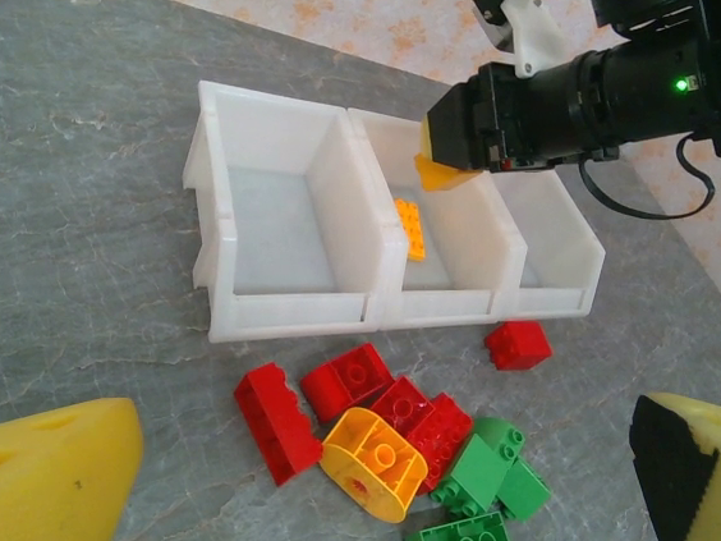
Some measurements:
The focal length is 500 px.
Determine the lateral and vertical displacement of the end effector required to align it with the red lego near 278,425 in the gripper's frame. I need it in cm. The gripper should go 5.9 centimetres left and 15.0 centimetres down.
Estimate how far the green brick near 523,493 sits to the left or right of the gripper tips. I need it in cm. Probably 9.7 centimetres right.
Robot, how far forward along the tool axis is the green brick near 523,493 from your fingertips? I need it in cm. Roughly 16.3 centimetres ahead of the tips.
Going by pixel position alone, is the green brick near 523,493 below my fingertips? Yes.
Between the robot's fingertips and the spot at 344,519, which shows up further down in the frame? In the frame, the spot at 344,519 appears further down.
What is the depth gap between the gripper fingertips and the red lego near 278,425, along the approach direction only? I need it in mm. It's 140 millimetres.
